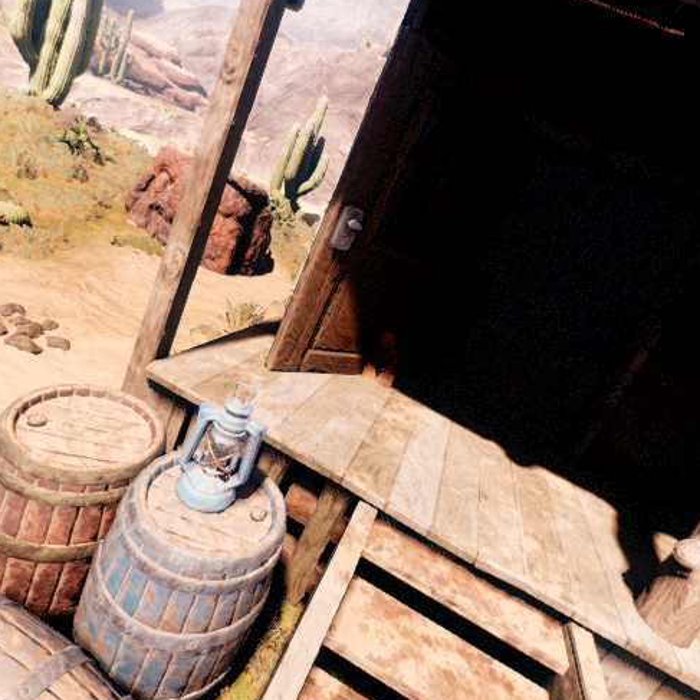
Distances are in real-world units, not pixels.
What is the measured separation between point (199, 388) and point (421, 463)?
1388mm

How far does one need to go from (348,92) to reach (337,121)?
3.53 m

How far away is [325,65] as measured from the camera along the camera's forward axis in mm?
39470

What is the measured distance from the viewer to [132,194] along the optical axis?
7.36m

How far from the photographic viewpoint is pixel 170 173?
284 inches

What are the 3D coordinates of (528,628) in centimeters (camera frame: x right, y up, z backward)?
(84, -130, -219)

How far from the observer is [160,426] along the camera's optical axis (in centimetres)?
214

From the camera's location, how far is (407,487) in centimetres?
254

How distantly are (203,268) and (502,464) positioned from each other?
5704 millimetres

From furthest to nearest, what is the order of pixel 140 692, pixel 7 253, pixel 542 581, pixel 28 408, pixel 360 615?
1. pixel 7 253
2. pixel 542 581
3. pixel 360 615
4. pixel 28 408
5. pixel 140 692

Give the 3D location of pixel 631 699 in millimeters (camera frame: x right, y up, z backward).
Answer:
(1395, -1718, -2324)

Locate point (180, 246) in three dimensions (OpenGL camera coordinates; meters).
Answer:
(-0.91, 0.56, -2.48)

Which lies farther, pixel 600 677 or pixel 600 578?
pixel 600 578

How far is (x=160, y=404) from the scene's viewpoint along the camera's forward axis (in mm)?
2717

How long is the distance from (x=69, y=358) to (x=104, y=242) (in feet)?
10.5

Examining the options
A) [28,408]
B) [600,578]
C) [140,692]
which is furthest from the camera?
[600,578]

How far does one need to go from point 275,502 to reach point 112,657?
749mm

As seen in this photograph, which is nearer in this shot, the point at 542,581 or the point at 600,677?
the point at 600,677

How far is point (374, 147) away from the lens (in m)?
2.65

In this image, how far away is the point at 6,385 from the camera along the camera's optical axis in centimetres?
328

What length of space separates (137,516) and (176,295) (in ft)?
4.25

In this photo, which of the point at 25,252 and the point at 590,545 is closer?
the point at 590,545

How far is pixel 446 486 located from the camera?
2.73m
